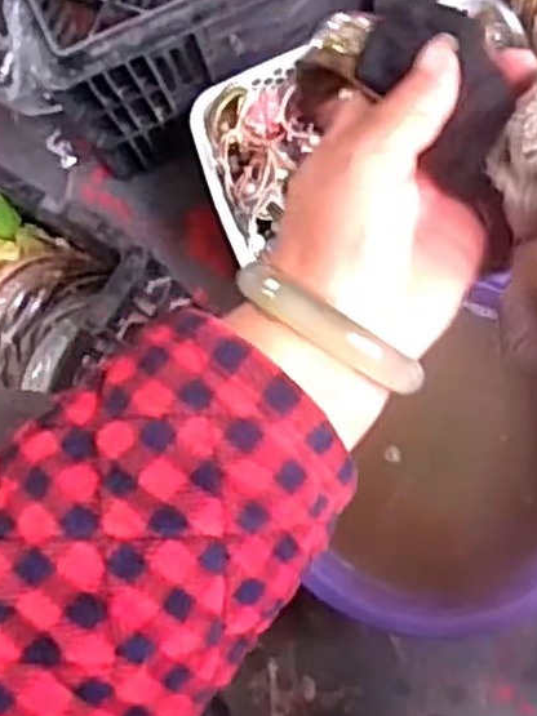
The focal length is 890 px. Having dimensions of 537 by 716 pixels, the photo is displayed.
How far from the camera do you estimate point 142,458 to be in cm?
28.2

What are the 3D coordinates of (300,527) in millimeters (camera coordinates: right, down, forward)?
(12, 56, 298)

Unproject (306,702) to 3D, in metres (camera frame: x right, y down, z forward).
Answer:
(0.035, 0.294, 0.763)

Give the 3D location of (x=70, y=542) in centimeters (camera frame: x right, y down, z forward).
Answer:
(-5.8, 5.5, 27.6)

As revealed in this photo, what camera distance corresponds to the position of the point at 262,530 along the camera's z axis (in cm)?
28.9

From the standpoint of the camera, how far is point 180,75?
0.771m

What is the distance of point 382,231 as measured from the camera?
0.979 feet

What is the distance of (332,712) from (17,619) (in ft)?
1.805

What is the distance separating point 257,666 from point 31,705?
528 mm

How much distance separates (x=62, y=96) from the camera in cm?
72.6

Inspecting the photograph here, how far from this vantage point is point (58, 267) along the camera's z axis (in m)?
0.715

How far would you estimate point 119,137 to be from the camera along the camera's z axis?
0.800 m

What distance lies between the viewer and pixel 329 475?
0.299 metres

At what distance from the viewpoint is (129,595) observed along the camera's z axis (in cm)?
27.5
